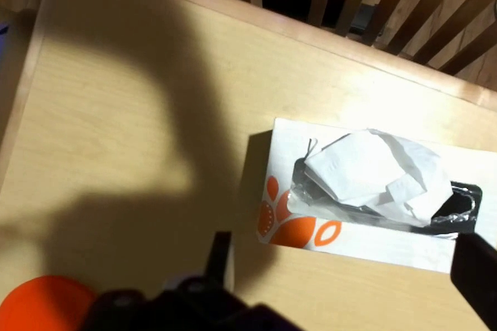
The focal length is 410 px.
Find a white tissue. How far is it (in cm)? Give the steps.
Pixel: (375, 170)
Opposite edges: (317, 152), (450, 196)
Size in pixels = √((450 − 317)² + (196 − 152)²) = 140 px
True size ≈ 12.2 cm
Depth = focal length × true size ÷ size in pixels = 410 × 12.2 ÷ 140 = 35.7 cm
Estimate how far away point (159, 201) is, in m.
0.513
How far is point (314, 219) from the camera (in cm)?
38.8
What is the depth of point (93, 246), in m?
0.523
